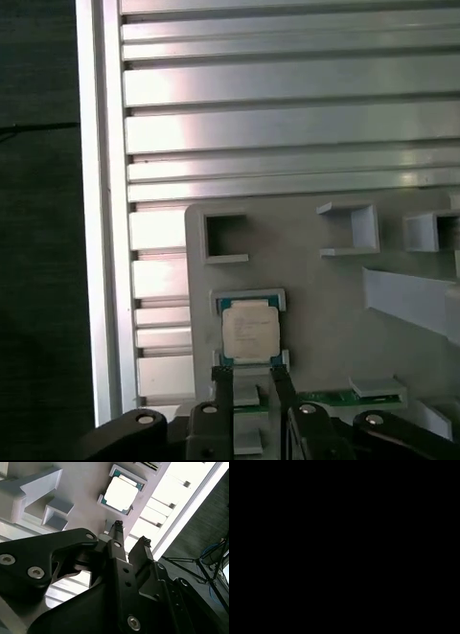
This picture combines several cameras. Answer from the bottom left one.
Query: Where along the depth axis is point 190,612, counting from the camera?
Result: The depth is 9.8 centimeters.
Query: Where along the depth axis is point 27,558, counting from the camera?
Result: The depth is 7.4 centimeters.
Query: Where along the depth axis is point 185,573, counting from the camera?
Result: The depth is 144.0 centimeters.
